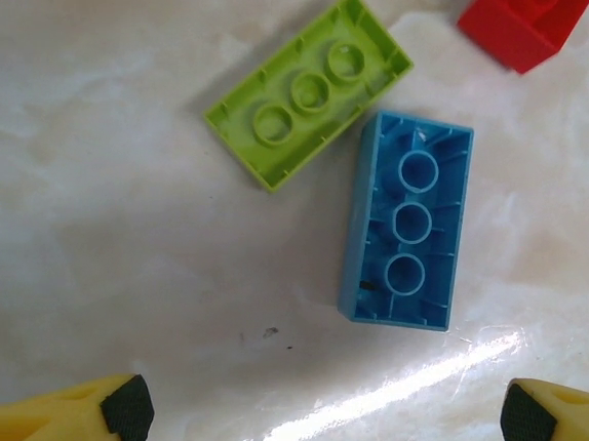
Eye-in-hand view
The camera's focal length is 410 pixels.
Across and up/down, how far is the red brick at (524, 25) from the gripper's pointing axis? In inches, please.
2.5 right and 3.2 up
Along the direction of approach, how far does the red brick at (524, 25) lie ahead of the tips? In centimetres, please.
7.9
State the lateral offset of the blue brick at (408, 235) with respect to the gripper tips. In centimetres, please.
2.7 right
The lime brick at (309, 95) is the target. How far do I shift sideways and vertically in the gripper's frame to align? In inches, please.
0.2 left and 2.3 up
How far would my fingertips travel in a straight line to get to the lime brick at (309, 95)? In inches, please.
3.7
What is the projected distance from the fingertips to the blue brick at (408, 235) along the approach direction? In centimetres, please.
5.0
